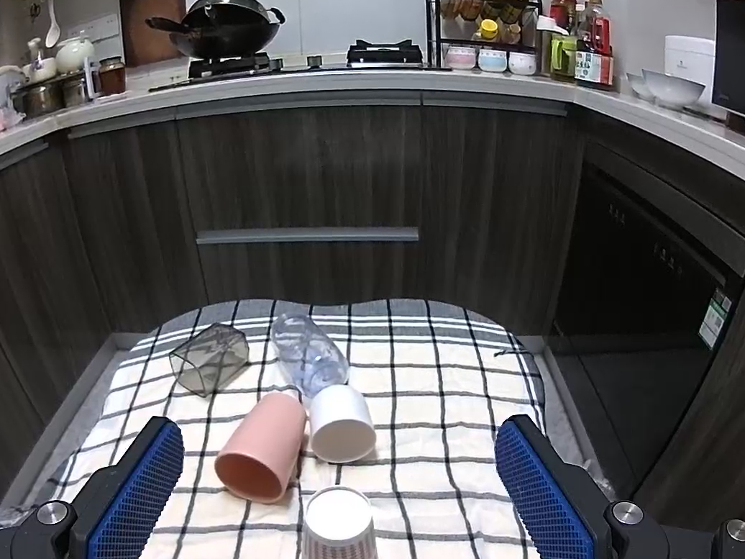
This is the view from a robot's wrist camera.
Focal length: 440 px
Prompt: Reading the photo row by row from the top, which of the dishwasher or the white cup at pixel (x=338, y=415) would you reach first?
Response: the dishwasher

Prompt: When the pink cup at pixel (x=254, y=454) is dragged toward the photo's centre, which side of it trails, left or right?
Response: left

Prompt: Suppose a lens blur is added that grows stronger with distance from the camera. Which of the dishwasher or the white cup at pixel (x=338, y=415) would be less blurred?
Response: the white cup

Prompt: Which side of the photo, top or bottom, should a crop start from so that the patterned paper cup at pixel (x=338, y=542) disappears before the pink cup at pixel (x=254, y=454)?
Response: bottom

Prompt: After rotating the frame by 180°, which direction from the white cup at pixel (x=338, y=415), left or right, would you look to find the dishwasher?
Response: left

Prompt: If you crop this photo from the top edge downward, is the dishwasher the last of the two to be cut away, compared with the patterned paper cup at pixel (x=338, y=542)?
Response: no

